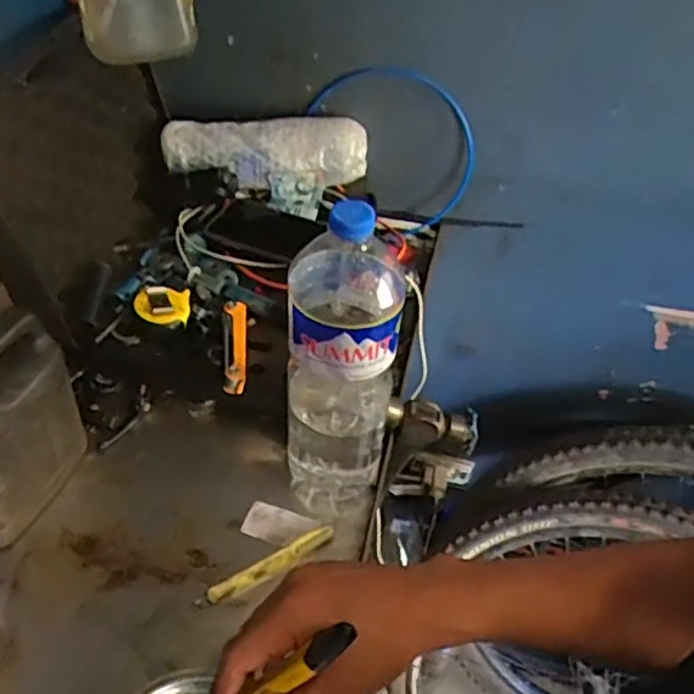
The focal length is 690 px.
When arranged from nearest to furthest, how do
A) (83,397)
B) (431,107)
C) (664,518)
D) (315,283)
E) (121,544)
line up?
1. (315,283)
2. (121,544)
3. (83,397)
4. (431,107)
5. (664,518)

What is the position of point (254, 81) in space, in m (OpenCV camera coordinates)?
(-0.118, -0.339, 0.877)

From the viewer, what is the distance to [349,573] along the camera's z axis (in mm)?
430

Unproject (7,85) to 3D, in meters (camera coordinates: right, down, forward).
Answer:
(-0.302, -0.232, 0.610)

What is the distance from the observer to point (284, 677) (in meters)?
0.40

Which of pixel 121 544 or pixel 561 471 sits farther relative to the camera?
pixel 561 471

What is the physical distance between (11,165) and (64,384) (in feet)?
0.72

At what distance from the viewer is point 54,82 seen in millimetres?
676

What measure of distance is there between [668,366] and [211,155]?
29.06 inches

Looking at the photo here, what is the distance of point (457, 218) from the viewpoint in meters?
0.94

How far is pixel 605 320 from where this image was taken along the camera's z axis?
1.01 m

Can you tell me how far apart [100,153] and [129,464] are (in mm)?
364

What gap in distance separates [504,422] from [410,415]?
23.57 inches

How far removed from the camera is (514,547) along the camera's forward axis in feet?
3.52

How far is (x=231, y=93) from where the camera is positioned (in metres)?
0.90

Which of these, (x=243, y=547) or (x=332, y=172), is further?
(x=332, y=172)

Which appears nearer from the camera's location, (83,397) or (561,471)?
(83,397)

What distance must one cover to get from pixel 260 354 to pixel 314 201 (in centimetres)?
25.2

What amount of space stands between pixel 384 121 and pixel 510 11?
0.709 feet

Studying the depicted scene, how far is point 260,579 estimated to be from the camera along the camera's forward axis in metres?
0.60

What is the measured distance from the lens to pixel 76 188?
753mm

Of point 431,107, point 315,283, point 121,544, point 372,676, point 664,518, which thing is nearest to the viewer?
point 372,676

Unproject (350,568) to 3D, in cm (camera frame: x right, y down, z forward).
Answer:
(0.2, 14.1, 43.6)
